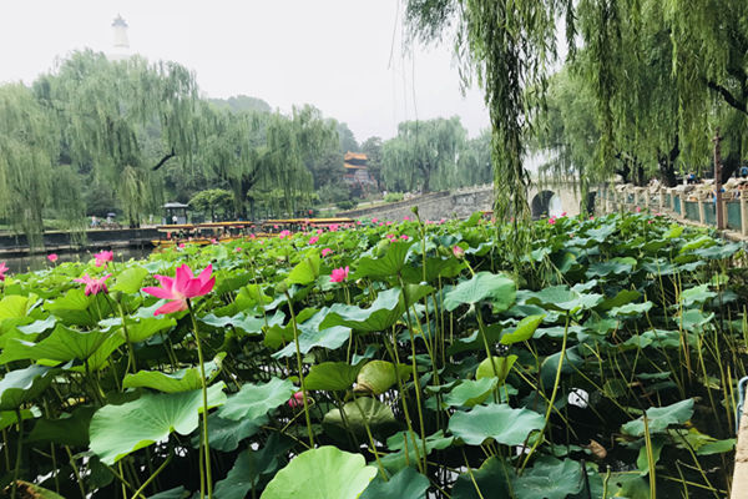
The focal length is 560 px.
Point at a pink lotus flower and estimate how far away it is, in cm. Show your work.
Pixel: (181, 288)
Opposite edges: (156, 297), (212, 271)
Apparent size = sqrt((212 - 156)^2 + (297 - 271)^2) = 62 px
Real size: about 19.5 cm
Depth = focal length * real size / apparent size = 560 * 19.5 / 62 = 176.1 cm
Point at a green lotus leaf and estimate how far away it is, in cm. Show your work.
Pixel: (147, 421)
Opposite edges: (90, 444), (223, 393)
Apparent size = sqrt((223 - 90)^2 + (444 - 393)^2) = 142 px
Real size: about 43.9 cm
Depth = focal length * real size / apparent size = 560 * 43.9 / 142 = 173.1 cm
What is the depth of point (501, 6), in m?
2.208
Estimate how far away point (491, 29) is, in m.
2.208
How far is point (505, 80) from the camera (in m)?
2.221
